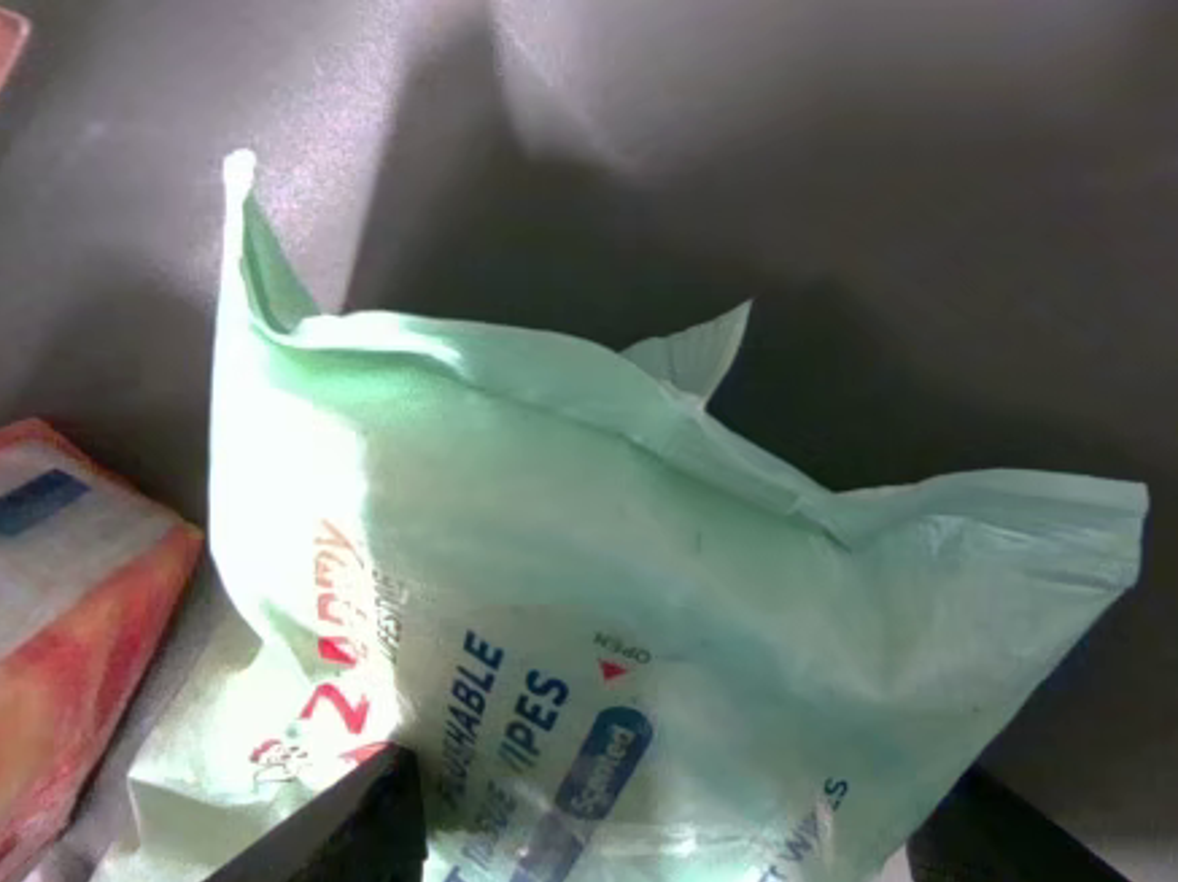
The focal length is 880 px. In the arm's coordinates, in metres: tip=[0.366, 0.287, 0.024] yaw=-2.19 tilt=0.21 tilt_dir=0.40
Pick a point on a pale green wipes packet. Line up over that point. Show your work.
Pale green wipes packet: pixel (696, 659)
Where the gripper would land: (656, 797)
Error right in the image ≈ 0.006 m
Error up in the image ≈ 0.026 m
Image right, in the arm's axes = (cos(yaw), sin(yaw)) = (cos(-2.19), sin(-2.19)) = (-0.580, -0.814)
Image up, in the arm's axes = (-sin(yaw), cos(yaw)) = (0.814, -0.580)
Move = error right × image right + error up × image up = 0.006 × (-0.580, -0.814) + 0.026 × (0.814, -0.580) = (0.018, -0.020) m
Goal = tip + move = (0.366, 0.287) + (0.018, -0.020) = (0.384, 0.267) m
Length of the move = √(0.018² + (-0.020)²) = 0.027 m
Lined up before the move (within 0.02 m)? 0.027 ≥ 0.02, so no
